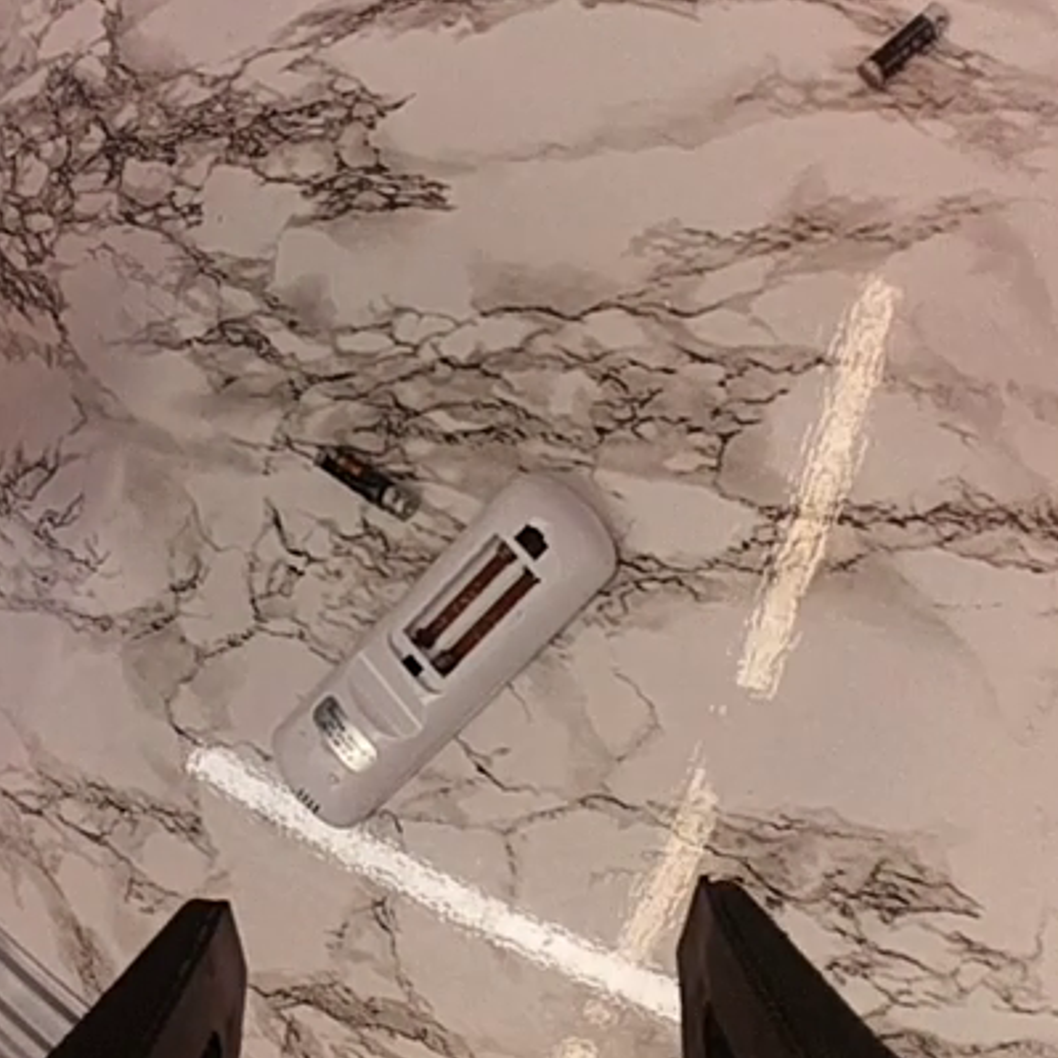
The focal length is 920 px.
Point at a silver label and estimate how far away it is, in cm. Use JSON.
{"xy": [346, 741], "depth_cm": 29.7}
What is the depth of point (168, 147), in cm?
40.5
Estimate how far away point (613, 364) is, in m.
0.302
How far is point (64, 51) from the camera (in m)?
0.457
